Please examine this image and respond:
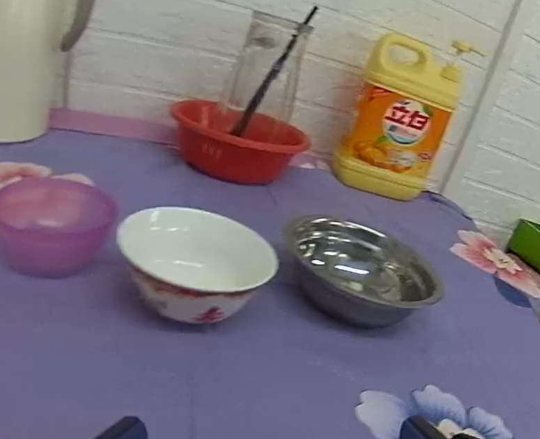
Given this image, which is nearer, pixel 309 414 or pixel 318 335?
pixel 309 414

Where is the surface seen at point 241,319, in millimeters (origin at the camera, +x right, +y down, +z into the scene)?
(-21, 73, 379)

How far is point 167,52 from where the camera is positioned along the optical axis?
0.71m

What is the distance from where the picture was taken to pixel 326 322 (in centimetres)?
40.9

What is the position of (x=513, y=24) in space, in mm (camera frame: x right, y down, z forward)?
(413, -355, 797)

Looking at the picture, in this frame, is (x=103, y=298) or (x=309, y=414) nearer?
(x=309, y=414)

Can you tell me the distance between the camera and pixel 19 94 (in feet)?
1.83

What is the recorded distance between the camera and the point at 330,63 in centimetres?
77.2

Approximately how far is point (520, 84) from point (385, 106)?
341 millimetres

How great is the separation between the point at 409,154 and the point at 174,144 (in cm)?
33.2

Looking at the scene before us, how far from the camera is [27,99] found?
568 mm

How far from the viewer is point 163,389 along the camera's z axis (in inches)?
11.44

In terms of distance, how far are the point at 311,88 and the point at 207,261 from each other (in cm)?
46.5

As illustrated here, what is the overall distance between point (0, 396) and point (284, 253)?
0.31 m

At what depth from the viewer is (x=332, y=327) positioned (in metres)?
0.40

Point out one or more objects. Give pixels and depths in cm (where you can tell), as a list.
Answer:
- red basin (244, 144): 58.2 cm
- white thermos jug (17, 43): 52.7 cm
- yellow detergent bottle (401, 121): 71.4 cm
- purple plastic bowl (53, 225)
- steel bowl (362, 268): 46.3 cm

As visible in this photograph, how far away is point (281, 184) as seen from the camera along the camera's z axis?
0.67m

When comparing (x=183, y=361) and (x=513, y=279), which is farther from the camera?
(x=513, y=279)
